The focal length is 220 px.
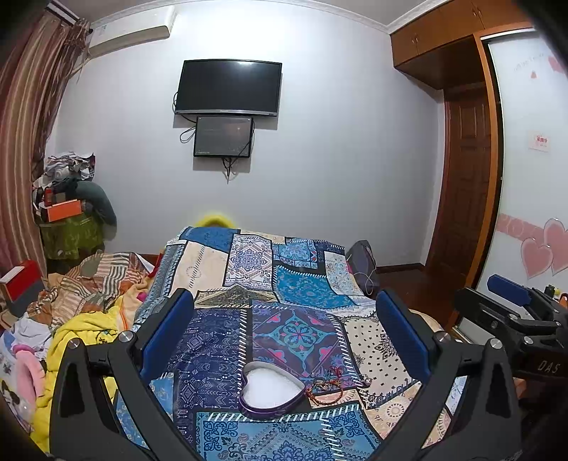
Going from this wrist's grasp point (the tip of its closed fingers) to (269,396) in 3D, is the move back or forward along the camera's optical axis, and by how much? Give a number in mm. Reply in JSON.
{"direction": "forward", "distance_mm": 114}

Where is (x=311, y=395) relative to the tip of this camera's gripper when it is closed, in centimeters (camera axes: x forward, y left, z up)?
(14.3, -4.2, -23.3)

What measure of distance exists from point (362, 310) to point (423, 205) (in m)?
1.85

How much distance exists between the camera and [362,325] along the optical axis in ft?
1.48

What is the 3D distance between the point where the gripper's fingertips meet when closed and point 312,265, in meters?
0.77

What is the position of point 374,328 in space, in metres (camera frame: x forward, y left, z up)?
(0.439, -0.208, -0.233)

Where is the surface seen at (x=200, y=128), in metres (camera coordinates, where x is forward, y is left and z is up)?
(1.291, 0.574, 0.678)

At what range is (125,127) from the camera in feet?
3.96

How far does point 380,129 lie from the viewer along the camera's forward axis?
5.252 ft

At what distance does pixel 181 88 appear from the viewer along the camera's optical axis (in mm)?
1175

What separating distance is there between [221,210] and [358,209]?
1103mm

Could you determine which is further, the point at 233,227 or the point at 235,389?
the point at 233,227

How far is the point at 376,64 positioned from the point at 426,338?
2.18 meters

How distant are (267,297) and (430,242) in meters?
2.10

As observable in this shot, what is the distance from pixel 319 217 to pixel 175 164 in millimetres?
1179

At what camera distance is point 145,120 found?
4.051 feet

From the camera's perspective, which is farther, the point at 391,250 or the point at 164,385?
the point at 391,250

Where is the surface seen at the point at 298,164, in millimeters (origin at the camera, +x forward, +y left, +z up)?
(1564, -95, 473)

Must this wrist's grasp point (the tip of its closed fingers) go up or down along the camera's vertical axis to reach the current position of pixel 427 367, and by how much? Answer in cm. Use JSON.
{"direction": "down", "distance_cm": 1.7}

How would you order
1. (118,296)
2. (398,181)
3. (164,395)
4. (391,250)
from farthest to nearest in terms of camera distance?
1. (391,250)
2. (398,181)
3. (118,296)
4. (164,395)

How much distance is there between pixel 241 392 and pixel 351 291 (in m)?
0.63

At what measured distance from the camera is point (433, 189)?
6.154 feet

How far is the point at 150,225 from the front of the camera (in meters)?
1.46

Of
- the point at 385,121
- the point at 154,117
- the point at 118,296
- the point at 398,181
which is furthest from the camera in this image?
the point at 398,181

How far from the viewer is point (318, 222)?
67.95 inches

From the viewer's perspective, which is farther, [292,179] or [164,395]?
[292,179]

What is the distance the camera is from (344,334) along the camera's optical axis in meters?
0.42
